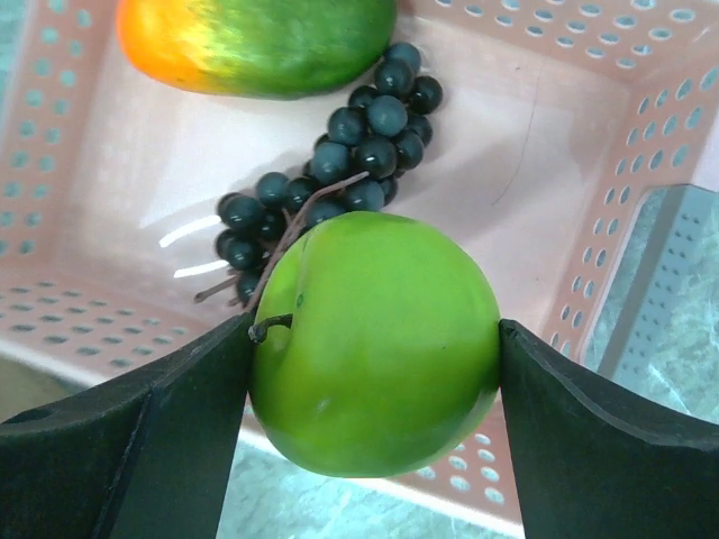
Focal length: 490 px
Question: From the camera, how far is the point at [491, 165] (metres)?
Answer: 0.249 metres

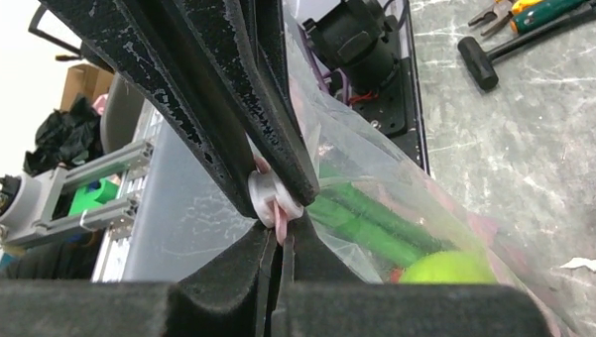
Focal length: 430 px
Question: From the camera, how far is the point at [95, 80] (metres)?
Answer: 2.642 metres

